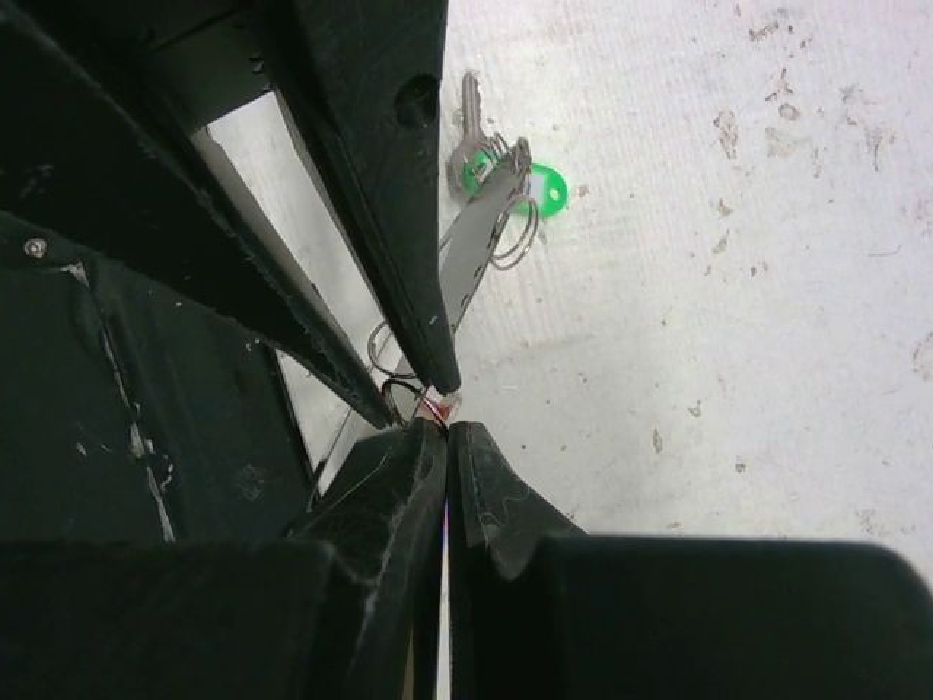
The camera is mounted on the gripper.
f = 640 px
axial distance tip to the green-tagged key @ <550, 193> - 6.1 inches
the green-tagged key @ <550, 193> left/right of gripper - right
